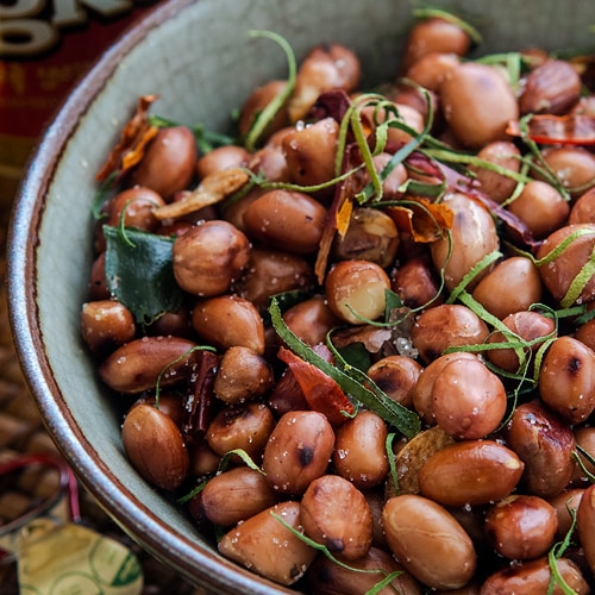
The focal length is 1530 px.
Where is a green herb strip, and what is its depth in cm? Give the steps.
Location: (349, 380)
Edges: (269, 312), (417, 432)
Span in the image = √((417 - 269)² + (432 - 312)²) = 191 px
Physical span ≈ 2.8 cm
Depth = focal length · physical span / span in the image = 1530 · 2.8 / 191 = 22.4 cm
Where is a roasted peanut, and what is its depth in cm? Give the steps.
Location: (470, 473)
Edges: (419, 481), (524, 465)
Span in the image = √((524 - 419)² + (481 - 465)²) = 106 px
Physical span ≈ 1.5 cm
Depth = focal length · physical span / span in the image = 1530 · 1.5 / 106 = 21.7 cm
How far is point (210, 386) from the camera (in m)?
0.233
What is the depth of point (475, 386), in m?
0.214
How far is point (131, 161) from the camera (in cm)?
26.3
